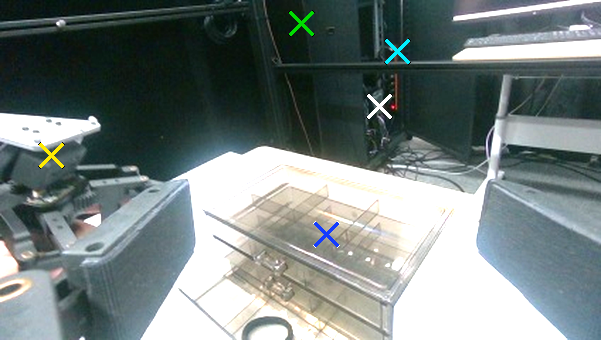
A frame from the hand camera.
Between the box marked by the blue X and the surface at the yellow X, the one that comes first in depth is the surface at the yellow X.
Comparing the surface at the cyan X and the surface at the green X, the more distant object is the surface at the cyan X.
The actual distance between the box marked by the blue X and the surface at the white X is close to 1.8m.
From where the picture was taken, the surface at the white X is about 2.0m away.
